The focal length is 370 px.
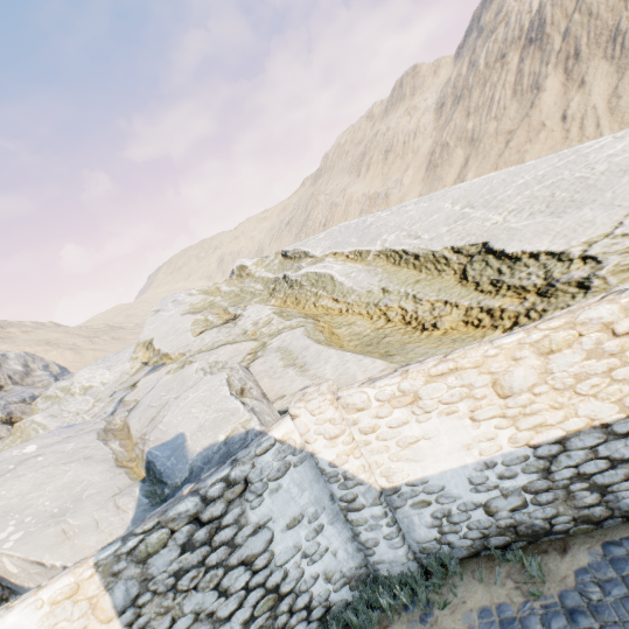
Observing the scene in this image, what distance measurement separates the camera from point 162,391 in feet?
27.5

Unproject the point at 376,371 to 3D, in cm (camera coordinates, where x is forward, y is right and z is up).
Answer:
(717, 118, -110)

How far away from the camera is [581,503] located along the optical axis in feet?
16.8

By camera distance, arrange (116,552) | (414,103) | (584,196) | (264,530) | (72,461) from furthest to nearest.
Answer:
(414,103) → (584,196) → (72,461) → (264,530) → (116,552)

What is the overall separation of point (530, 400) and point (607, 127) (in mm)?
36565

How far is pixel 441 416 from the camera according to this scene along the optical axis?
520 cm

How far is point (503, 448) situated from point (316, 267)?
7691 mm

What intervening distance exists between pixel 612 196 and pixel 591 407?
5194 mm

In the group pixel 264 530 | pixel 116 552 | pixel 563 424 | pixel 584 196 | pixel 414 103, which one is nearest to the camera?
pixel 116 552

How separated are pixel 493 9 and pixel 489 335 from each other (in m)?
77.9

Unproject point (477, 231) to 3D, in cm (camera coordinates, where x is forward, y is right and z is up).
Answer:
(901, 388, 197)

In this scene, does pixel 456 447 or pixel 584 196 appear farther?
pixel 584 196

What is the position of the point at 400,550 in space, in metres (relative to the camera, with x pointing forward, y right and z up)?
(5.64, 1.29, -3.55)

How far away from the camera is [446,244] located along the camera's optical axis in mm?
9256

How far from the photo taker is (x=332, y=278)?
36.2ft

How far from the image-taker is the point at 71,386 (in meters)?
15.3

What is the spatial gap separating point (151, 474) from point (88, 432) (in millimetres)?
3013

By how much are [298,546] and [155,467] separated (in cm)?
298

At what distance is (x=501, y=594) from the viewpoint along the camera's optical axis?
494 centimetres

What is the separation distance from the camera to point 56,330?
66.5 metres

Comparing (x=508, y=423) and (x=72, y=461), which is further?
(x=72, y=461)

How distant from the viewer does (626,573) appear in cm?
453

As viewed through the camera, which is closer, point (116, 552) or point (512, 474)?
point (116, 552)
